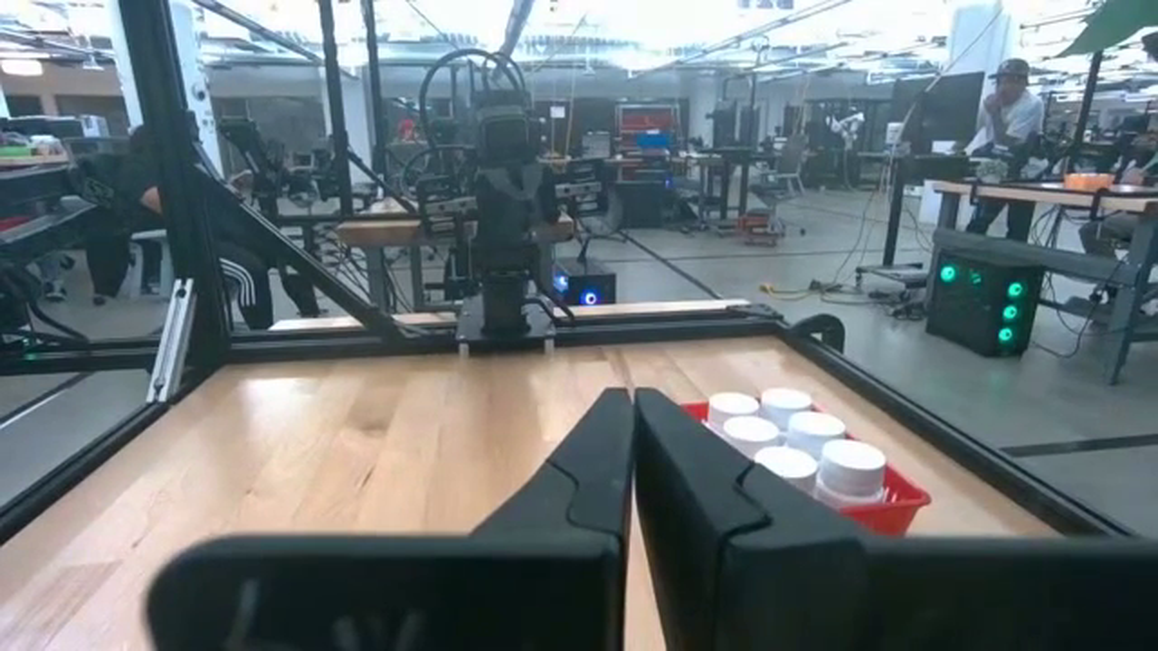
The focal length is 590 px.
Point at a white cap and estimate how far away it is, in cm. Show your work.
Pixel: (851, 458)
Opposite edges: (848, 496), (855, 442)
Size in the image = √((855 - 848)² + (496 - 442)²) = 54 px
Real size ≈ 3.5 cm
Depth = focal length · real size / size in the image = 590 · 3.5 / 54 = 38.2 cm
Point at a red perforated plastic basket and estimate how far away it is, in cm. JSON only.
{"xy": [887, 516], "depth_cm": 33.3}
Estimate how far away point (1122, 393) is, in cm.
266.2
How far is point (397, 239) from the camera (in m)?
2.036
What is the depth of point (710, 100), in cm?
502.9
